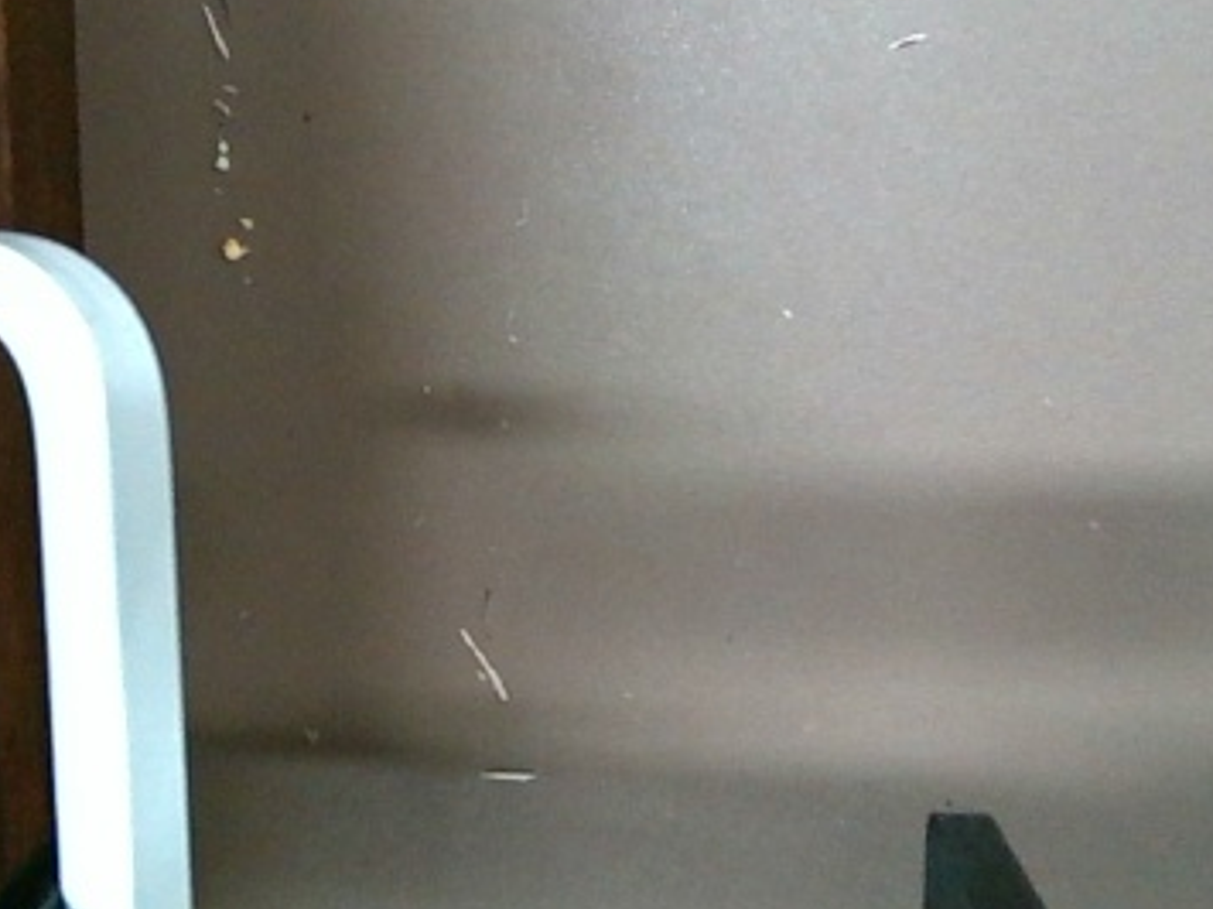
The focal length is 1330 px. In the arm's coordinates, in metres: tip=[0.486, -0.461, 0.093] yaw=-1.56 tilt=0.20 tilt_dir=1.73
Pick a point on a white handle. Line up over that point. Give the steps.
White handle: at (104, 640)
Going straight down, the gripper lands at: (670, 593)
Error right in the picture ≈ -0.030 m
Error up in the picture ≈ 0.040 m (as if seen from straight overhead; perspective puts the point's pixel below the landing spot)
Picture right, in the arm's axes = (cos(yaw), sin(yaw)) = (cos(-1.56), sin(-1.56)) = (0.011, -1.000)
Picture up, in the arm's axes = (-sin(yaw), cos(yaw)) = (1.000, 0.011)
Move = error right * picture right + error up * picture up = -0.030 * (0.011, -1.000) + 0.040 * (1.000, 0.011) = (0.040, 0.030) m
Goal = tip + move = (0.486, -0.461) + (0.040, 0.030) = (0.526, -0.431) m
Distance to move = sqrt(0.040^2 + 0.030^2) = 0.050 m
Lined up to begin with (within 0.02 m)? 0.050 >= 0.02, so no
